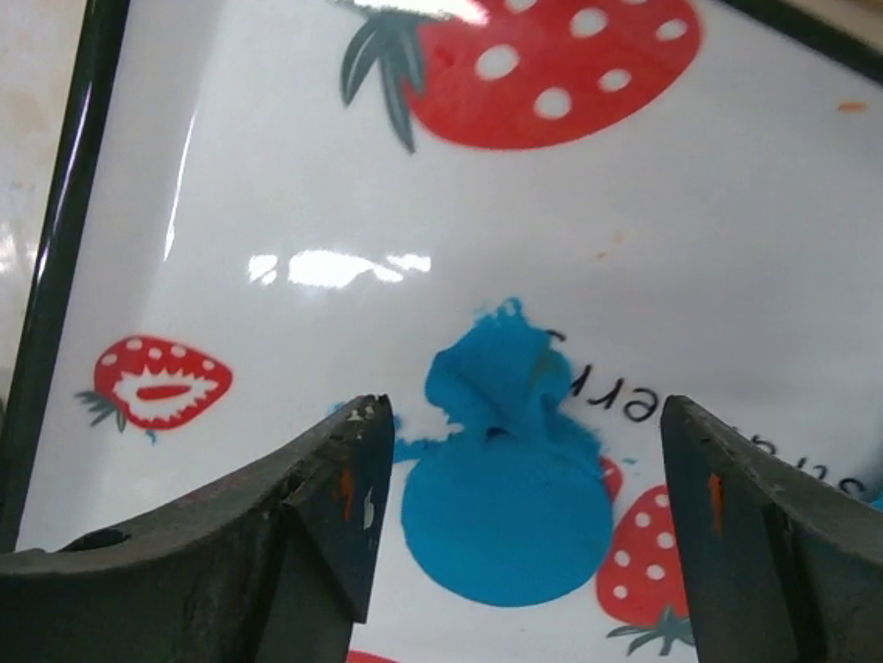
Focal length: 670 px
[request] Which vertical rule-of-thirds line is the white strawberry tray near (774, 245) farther from: left or right?
[reply] Left.
[request] If you had to point to where the white strawberry tray near (774, 245) is, would you point right or left of centre?
[reply] Right.
